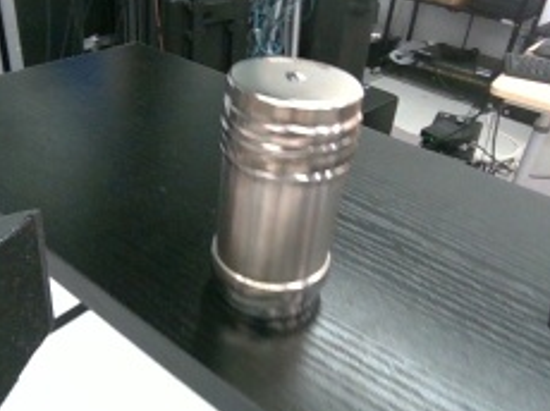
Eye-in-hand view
The camera's distance to the low black table at (104,137) comes out to 27.9 centimetres.
The width of the shiny metal cylinder at (288,192) is 3.7 centimetres.
The distance from the shiny metal cylinder at (288,192) to the low black table at (104,137) is 16.0 centimetres.
The longest measurement of the shiny metal cylinder at (288,192) is around 9.0 centimetres.
The shiny metal cylinder at (288,192) is at a depth of 15.0 centimetres.
